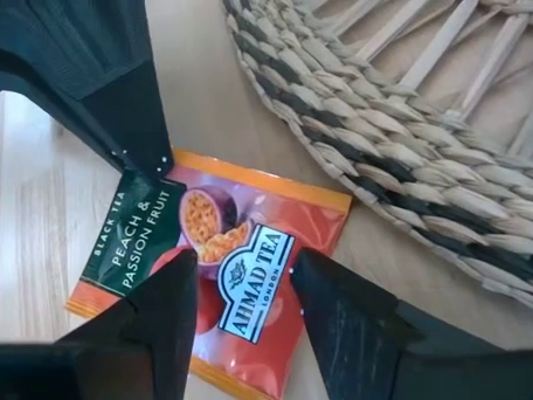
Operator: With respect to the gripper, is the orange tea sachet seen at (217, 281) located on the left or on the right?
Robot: left
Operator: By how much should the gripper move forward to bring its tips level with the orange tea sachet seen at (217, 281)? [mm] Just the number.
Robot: 8
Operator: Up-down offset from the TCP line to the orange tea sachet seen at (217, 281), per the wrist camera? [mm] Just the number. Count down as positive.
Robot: +6
